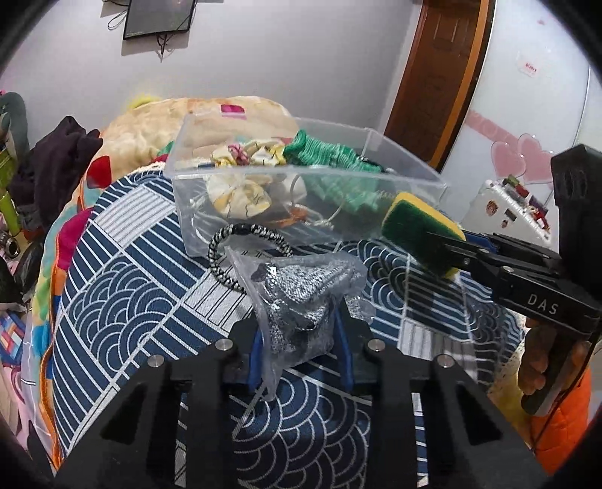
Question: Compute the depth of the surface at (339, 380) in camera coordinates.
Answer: 11.7 centimetres

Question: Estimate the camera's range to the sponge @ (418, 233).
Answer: 14.8 centimetres

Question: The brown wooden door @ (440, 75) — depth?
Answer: 130.8 centimetres

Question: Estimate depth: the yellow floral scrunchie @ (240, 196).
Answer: 13.6 centimetres

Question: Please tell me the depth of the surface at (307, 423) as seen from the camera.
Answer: 9.5 centimetres

